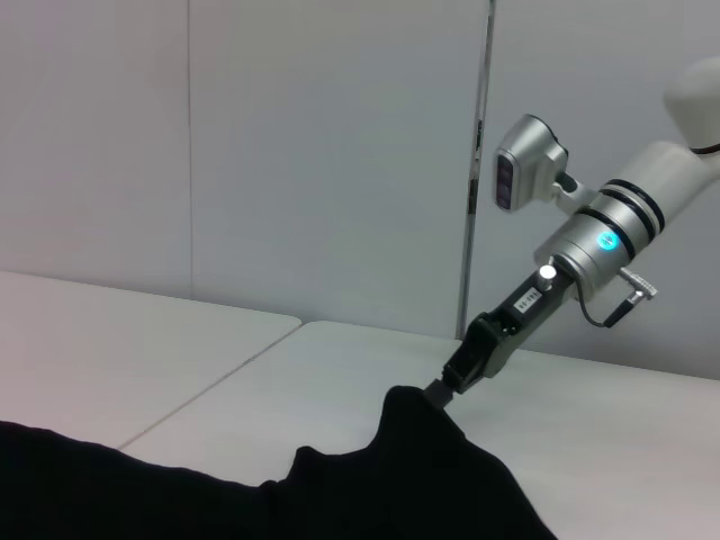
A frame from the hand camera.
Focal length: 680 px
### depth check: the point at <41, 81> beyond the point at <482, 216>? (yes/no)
yes

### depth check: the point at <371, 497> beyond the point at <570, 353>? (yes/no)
no

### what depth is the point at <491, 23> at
approx. 76.5 centimeters

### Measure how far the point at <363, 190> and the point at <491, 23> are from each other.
approx. 23.9 centimeters

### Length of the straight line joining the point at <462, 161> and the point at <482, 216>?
approx. 6.9 centimeters

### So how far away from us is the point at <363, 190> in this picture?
approx. 84.9 centimeters

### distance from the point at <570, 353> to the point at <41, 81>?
approx. 78.3 centimeters

